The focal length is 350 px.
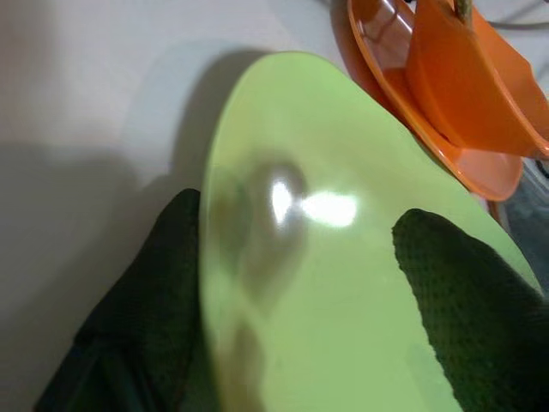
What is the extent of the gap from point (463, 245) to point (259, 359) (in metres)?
0.066

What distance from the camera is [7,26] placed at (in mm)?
90

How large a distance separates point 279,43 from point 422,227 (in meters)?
0.125

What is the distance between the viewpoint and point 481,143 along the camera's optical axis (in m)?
0.233

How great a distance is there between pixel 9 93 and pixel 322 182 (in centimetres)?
11.0

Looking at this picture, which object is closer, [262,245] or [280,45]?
[262,245]

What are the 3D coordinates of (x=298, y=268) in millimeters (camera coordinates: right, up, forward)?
(8, -22, 128)

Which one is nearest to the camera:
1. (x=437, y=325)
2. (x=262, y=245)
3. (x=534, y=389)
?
(x=534, y=389)

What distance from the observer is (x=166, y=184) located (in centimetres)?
9.9

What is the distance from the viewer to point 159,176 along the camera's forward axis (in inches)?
3.89

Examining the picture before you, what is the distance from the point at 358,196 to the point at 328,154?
0.080ft

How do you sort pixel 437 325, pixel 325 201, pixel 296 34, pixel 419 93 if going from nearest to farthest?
pixel 437 325, pixel 325 201, pixel 296 34, pixel 419 93

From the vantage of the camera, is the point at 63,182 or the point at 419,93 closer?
the point at 63,182

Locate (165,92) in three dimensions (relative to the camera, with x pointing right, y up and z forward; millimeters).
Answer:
(-37, 38, 112)

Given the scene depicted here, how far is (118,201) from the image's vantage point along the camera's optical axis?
9.0 cm

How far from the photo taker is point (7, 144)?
0.263 feet

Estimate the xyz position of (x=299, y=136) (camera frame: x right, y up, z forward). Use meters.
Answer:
(0.010, 0.031, 0.146)

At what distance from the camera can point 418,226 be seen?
9.0 cm

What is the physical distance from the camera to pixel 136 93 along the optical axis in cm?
10.5

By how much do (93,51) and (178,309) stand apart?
8.5 cm

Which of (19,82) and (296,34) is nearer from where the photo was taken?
(19,82)

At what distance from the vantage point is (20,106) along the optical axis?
8.5 centimetres

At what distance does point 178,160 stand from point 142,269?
49 millimetres
